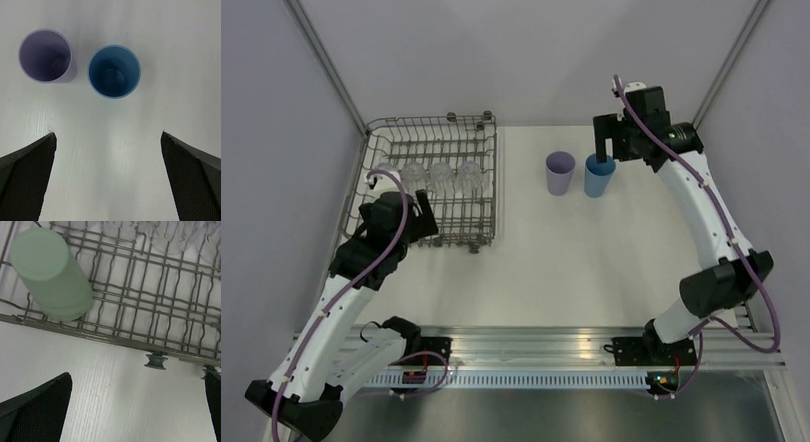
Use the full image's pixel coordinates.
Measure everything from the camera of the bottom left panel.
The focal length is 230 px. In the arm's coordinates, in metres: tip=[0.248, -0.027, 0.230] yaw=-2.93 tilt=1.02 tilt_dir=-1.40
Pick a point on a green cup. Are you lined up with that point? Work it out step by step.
Green cup: pixel (52, 273)
Going straight down, the gripper lands at: (130, 379)
Offset right in the image: about -0.083 m
Offset up in the image: about 0.108 m
Image right, in the arm's axes = (cos(yaw), sin(yaw)) = (cos(-2.93), sin(-2.93)) = (-0.978, -0.210)
Image up, in the arm's axes = (-sin(yaw), cos(yaw)) = (0.210, -0.978)
Move = offset right * image right + offset up * image up = -0.083 * (-0.978, -0.210) + 0.108 * (0.210, -0.978) = (0.104, -0.088) m
Goal = tip + move = (0.248, -0.027) + (0.104, -0.088) = (0.352, -0.115) m
Length of the move = sqrt(0.104^2 + (-0.088)^2) = 0.136 m
Lined up (within 0.02 m)? 0.136 >= 0.02, so no
